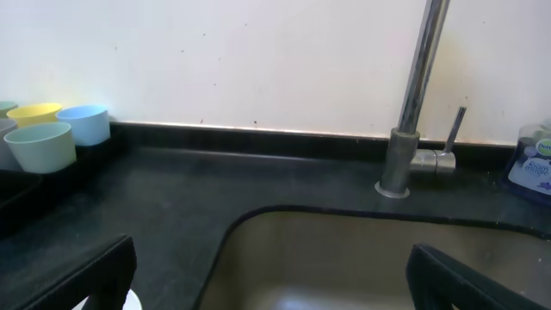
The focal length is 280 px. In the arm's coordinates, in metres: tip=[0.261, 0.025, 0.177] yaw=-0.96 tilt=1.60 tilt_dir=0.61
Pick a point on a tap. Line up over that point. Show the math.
Tap: pixel (413, 102)
Going straight down, the gripper lands: below the image
Error right in the image ≈ 0.173 m
Error up in the image ≈ 0.282 m
Image right, in the arm's axes = (cos(yaw), sin(yaw)) = (cos(-0.96), sin(-0.96)) = (0.574, -0.819)
Image up, in the arm's axes = (-sin(yaw), cos(yaw)) = (0.819, 0.574)
Move = error right * image right + error up * image up = 0.173 * (0.574, -0.819) + 0.282 * (0.819, 0.574) = (0.330, 0.020) m
New position = tip + move = (0.261, 0.025) + (0.330, 0.020) = (0.591, 0.045) m
Length of the move = sqrt(0.330^2 + 0.020^2) = 0.331 m
Lined up to begin with (within 0.02 m)? 0.331 >= 0.02, so no
